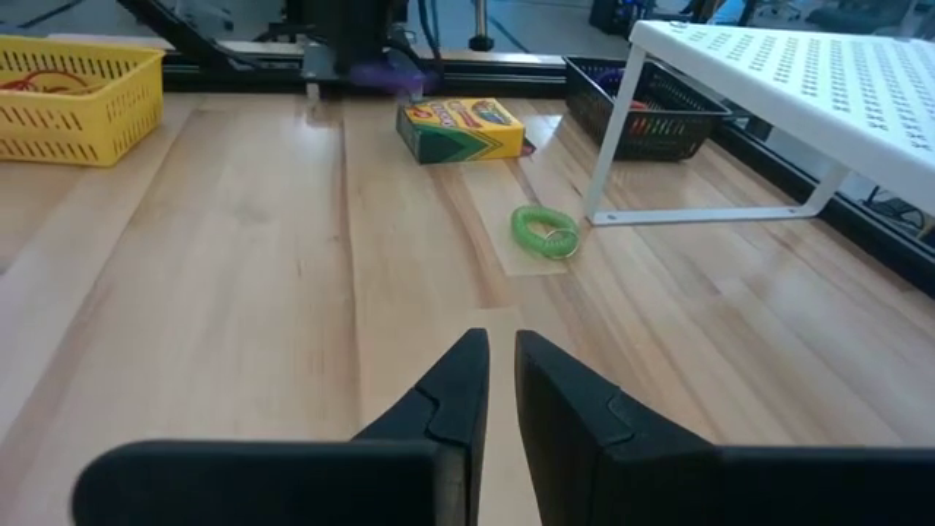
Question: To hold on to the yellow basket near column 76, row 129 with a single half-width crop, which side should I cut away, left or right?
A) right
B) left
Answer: A)

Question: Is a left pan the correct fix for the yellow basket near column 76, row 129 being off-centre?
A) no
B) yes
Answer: B)

